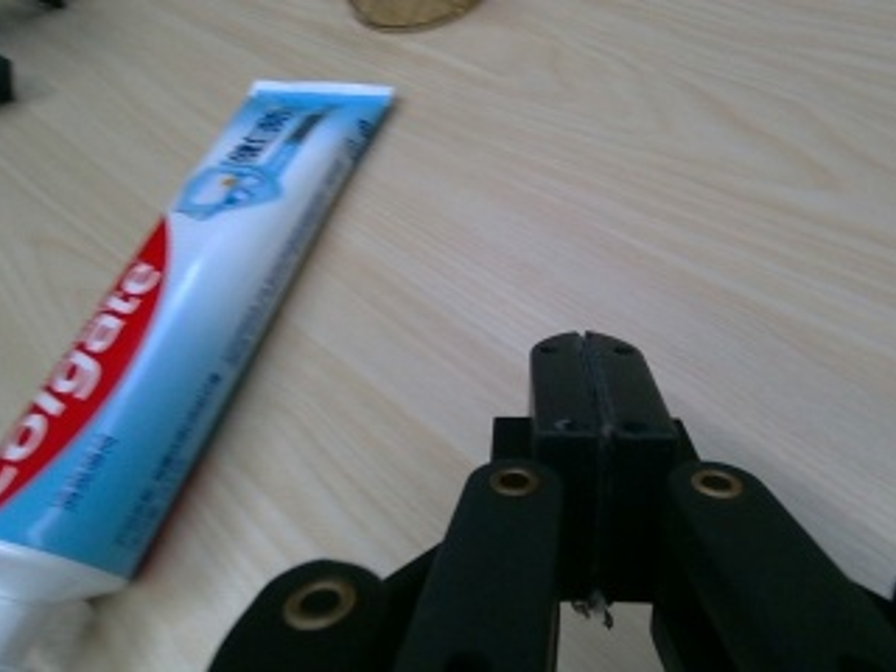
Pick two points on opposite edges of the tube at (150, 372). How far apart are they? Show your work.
True size ≈ 4.0 cm
Edge pixels: (85, 327), (216, 418)
Apparent size = sqrt((216 - 85)^2 + (418 - 327)^2) = 160 px
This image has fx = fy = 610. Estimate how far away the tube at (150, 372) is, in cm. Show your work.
Depth = focal length * true size / apparent size = 610 * 4.0 / 160 = 15.2 cm
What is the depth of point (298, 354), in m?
0.18
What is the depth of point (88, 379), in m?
0.15
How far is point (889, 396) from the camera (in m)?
0.15
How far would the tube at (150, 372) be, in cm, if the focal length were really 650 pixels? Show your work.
Depth = focal length * true size / apparent size = 650 * 4.0 / 160 = 16.2 cm
